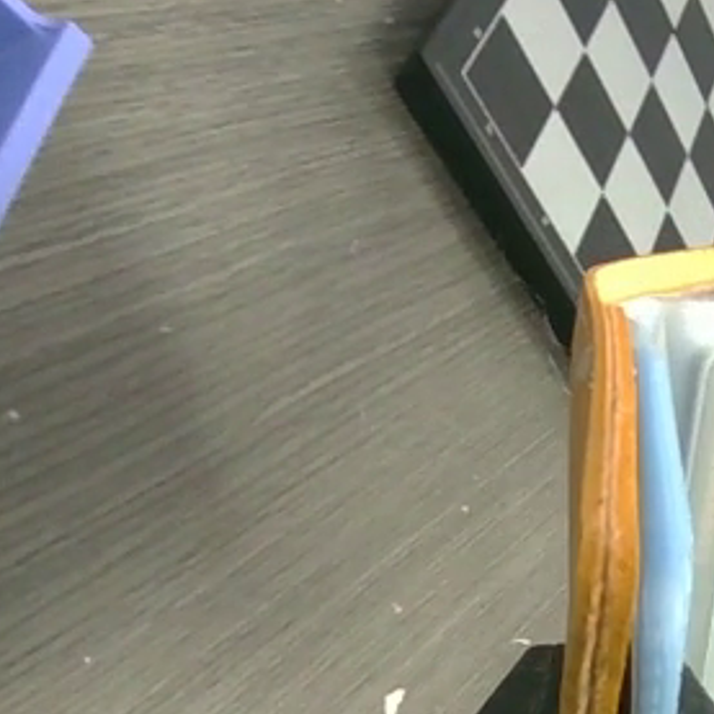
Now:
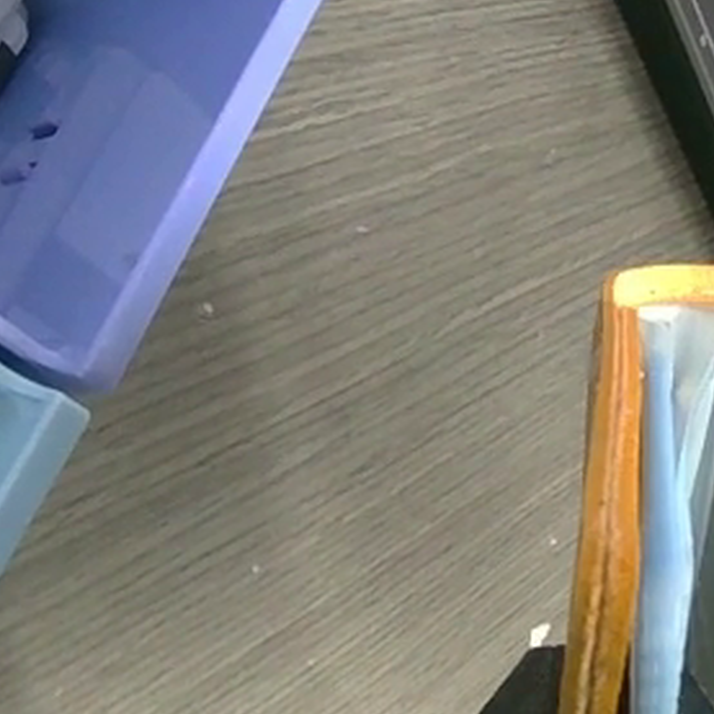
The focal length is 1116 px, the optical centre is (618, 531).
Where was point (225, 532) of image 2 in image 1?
[51, 626]
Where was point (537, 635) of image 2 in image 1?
[392, 700]
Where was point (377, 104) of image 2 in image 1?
[171, 213]
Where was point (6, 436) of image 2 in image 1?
out of view
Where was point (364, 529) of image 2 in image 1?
[198, 613]
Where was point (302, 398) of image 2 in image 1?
[120, 492]
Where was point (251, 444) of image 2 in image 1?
[71, 540]
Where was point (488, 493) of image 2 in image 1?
[324, 568]
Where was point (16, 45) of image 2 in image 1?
out of view
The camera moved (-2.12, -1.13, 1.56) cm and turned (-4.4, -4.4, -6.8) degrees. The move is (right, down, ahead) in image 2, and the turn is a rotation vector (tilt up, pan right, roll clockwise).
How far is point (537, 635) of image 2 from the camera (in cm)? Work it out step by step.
In image 1: (392, 700)
Lens distortion: small
Without the rotation = (392, 700) rotated by (4.4, 4.4, 6.8) degrees = (468, 589)
Shift in x = 468 - 537 = -69 px
Pixels from centre = 468 - 618 = -150 px
Depth = (focal length · move right - pixels from centre · move ahead) / shift = (1116 · (-2.12) - (-150) · 1.56) / (-69) = (-2365.92 - (-234)) / (-69) = -2131.92 / (-69) = 30.9 cm
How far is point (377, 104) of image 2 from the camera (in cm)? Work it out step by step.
In image 1: (171, 213)
Lens distortion: small
Without the rotation = (171, 213) rotated by (4.4, 4.4, 6.8) degrees = (302, 82)
Shift in x = 302 - 377 = -75 px
Pixels from centre = 302 - 618 = -316 px
Depth = (focal length · move right - pixels from centre · move ahead) / shift = (1116 · (-2.12) - (-316) · 1.56) / (-75) = (-2365.92 - (-492.96)) / (-75) = -1872.96 / (-75) = 25.0 cm
